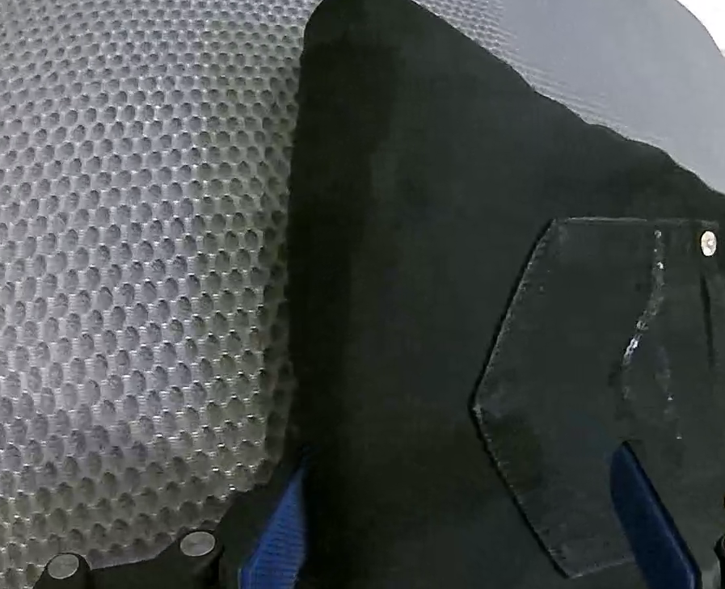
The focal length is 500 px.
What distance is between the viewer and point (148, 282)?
0.401ft

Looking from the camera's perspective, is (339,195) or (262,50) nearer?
(339,195)

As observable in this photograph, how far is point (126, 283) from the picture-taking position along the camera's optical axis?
0.119 metres

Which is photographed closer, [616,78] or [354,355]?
[354,355]

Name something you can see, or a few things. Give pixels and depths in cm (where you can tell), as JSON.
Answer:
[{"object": "grey mesh mattress", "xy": [62, 170]}, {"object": "pants", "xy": [467, 349], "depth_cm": 13.7}]

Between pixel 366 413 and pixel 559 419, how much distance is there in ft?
0.201

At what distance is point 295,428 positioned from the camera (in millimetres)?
126

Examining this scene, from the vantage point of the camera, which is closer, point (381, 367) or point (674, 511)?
point (674, 511)

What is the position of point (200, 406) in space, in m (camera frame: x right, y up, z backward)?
(-0.041, -0.027, -0.119)

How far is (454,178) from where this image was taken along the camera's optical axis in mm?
147

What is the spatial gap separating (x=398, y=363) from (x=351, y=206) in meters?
0.045

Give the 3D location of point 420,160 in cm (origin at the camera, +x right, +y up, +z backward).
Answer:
(1.6, 4.0, -14.5)

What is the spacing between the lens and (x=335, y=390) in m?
0.125

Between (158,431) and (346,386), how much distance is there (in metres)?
0.049

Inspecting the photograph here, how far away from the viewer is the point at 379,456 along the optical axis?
123mm

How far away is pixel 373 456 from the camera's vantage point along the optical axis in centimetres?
12.2

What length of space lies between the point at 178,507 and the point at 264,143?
0.106 metres

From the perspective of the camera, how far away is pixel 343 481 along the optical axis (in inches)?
4.68
